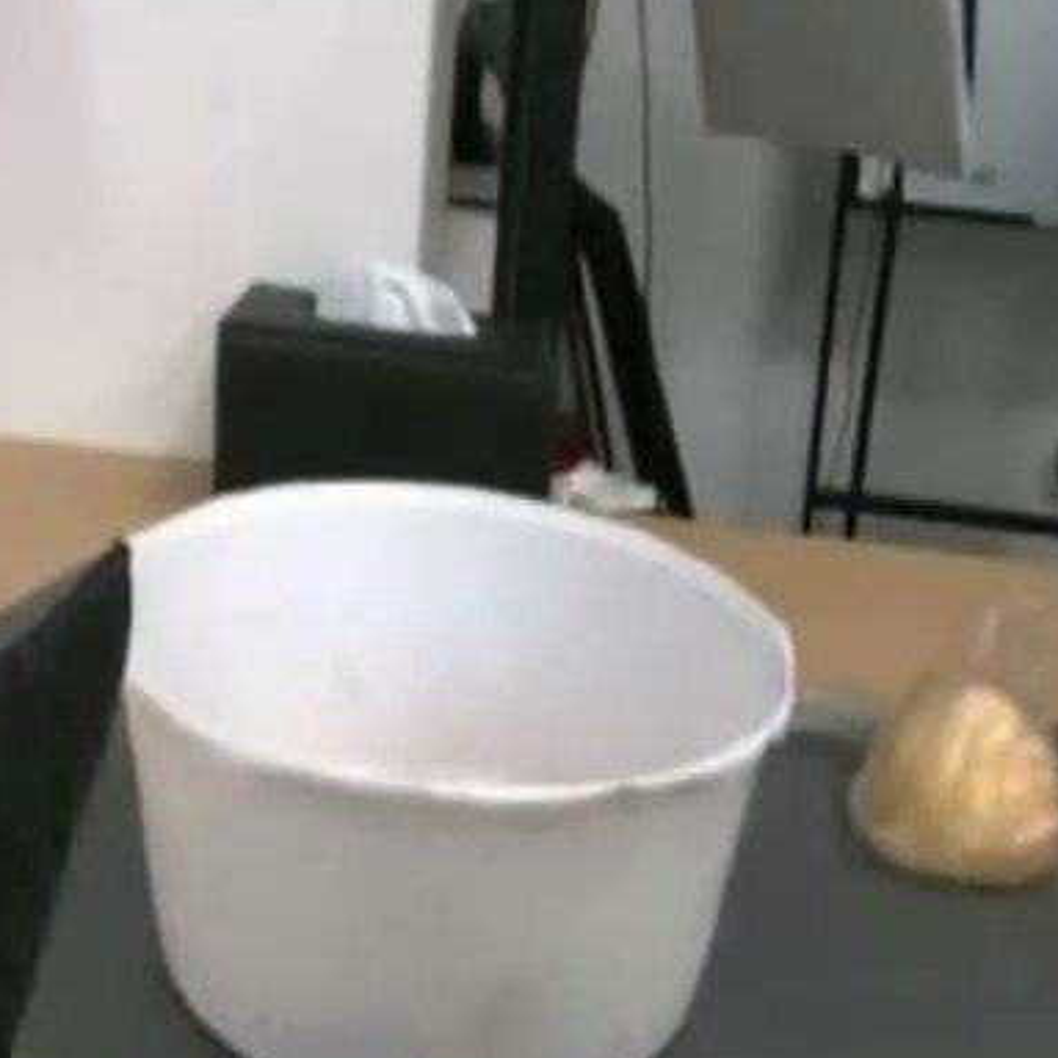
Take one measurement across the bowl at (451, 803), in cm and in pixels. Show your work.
Real span ≈ 17.8 cm
Edge pixels: (136, 786), (743, 820)
Span in the image = √((743 − 136)² + (820 − 786)²) = 608 px
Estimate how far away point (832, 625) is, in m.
0.786
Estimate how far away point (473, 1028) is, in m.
0.378
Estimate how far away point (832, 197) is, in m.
3.026
